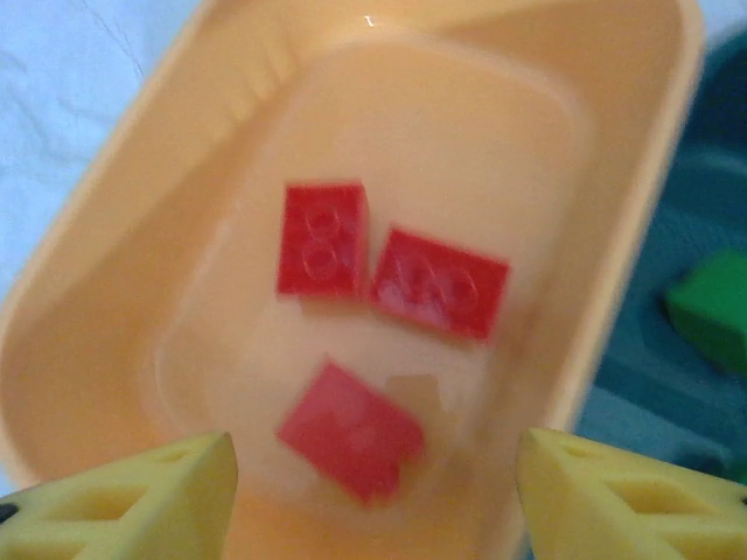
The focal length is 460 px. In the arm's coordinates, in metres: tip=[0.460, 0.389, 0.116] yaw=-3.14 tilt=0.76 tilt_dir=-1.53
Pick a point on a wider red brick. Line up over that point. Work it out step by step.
Wider red brick: pixel (440, 284)
Where the gripper would land: (382, 443)
Gap right in the image ≈ 0.022 m
Gap up in the image ≈ 0.055 m
Image right, in the arm's axes = (cos(yaw), sin(yaw)) = (cos(-3.14), sin(-3.14)) = (-1.000, -0.002)
Image up, in the arm's axes = (-sin(yaw), cos(yaw)) = (0.002, -1.000)
Move = gap right · image right + gap up · image up = 0.022 · (-1.000, -0.002) + 0.055 · (0.002, -1.000) = (-0.022, -0.055) m
Target = tip + move = (0.460, 0.389) + (-0.022, -0.055) = (0.438, 0.334) m
Distance to move = √((-0.022)² + (-0.055)²) = 0.059 m
Lined up already (within 0.02 m)? 0.059 ≥ 0.02, so no
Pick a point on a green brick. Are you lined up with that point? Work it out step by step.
Green brick: pixel (712, 308)
Where the gripper would land: (382, 443)
Gap right in the image ≈ 0.121 m
Gap up in the image ≈ 0.046 m
Image right, in the arm's axes = (cos(yaw), sin(yaw)) = (cos(-3.14), sin(-3.14)) = (-1.000, -0.002)
Image up, in the arm's axes = (-sin(yaw), cos(yaw)) = (0.002, -1.000)
Move = gap right · image right + gap up · image up = 0.121 · (-1.000, -0.002) + 0.046 · (0.002, -1.000) = (-0.121, -0.046) m
Target = tip + move = (0.460, 0.389) + (-0.121, -0.046) = (0.339, 0.343) m
Distance to move = √((-0.121)² + (-0.046)²) = 0.129 m
Lined up (within 0.02 m)? 0.129 ≥ 0.02, so no
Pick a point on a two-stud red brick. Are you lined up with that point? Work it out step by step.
Two-stud red brick: pixel (323, 237)
Where the gripper would land: (382, 443)
Gap right in the image ≈ -0.021 m
Gap up in the image ≈ 0.074 m
Image right, in the arm's axes = (cos(yaw), sin(yaw)) = (cos(-3.14), sin(-3.14)) = (-1.000, -0.002)
Image up, in the arm's axes = (-sin(yaw), cos(yaw)) = (0.002, -1.000)
Move = gap right · image right + gap up · image up = -0.021 · (-1.000, -0.002) + 0.074 · (0.002, -1.000) = (0.021, -0.074) m
Target = tip + move = (0.460, 0.389) + (0.021, -0.074) = (0.481, 0.315) m
Distance to move = √(0.021² + (-0.074)²) = 0.077 m
Lined up (within 0.02 m)? 0.077 ≥ 0.02, so no
